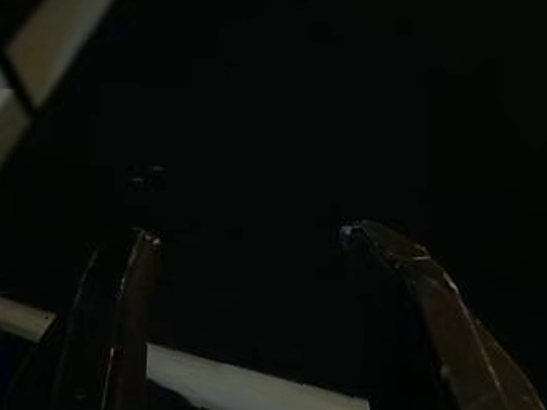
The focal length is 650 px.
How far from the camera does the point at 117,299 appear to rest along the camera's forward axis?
0.279 feet

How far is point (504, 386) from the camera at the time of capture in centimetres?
7.6

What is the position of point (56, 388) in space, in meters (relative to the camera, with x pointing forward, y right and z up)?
(0.071, -0.024, -0.020)

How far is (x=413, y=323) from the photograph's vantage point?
0.08 m

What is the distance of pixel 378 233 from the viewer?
4.03 inches

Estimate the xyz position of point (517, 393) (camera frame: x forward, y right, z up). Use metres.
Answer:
(0.076, 0.026, -0.020)

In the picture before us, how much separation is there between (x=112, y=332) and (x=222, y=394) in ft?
2.68

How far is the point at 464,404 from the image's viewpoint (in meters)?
0.07

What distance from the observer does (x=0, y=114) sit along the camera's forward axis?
107.5cm

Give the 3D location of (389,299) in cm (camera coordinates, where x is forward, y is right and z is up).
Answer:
(9.0, 1.5, -1.2)

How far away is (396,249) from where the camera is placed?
0.10 m

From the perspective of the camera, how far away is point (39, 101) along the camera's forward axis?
1.18m

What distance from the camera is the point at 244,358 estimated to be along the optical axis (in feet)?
2.90
